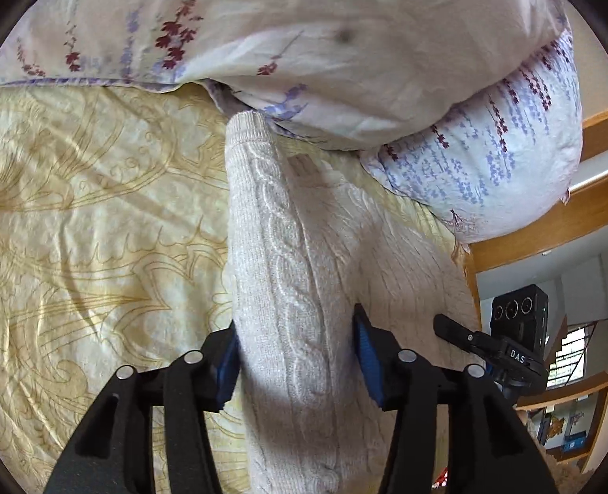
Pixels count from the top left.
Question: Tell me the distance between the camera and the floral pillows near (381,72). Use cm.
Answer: 11.7

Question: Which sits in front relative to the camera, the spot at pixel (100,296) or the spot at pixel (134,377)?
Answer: spot at pixel (134,377)

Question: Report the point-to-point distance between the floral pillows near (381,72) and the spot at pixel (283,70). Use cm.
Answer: 6.1

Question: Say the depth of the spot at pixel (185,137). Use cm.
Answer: 13.1

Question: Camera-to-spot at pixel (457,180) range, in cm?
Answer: 27.0

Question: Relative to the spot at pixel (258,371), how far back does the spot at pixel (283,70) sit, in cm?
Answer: 2.8

